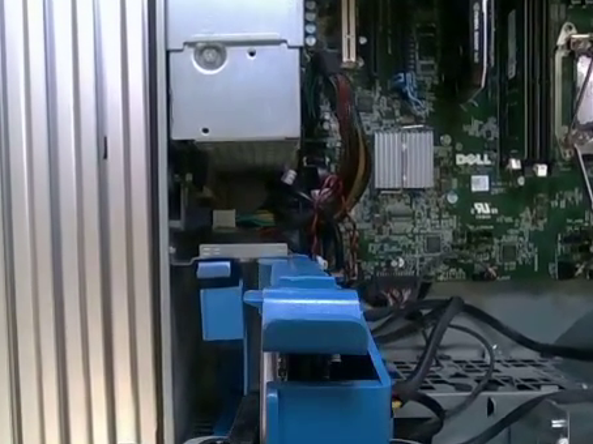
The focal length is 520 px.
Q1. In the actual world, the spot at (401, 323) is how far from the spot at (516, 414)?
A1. About 119 mm.

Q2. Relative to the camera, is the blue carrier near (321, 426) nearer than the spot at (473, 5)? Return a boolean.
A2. True

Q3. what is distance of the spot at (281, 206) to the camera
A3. About 348 mm.

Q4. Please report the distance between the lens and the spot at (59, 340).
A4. About 391 mm.

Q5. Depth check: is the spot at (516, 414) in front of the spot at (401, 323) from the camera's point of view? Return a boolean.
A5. True

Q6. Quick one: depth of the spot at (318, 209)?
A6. About 341 mm.

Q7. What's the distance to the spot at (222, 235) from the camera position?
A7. About 305 mm.

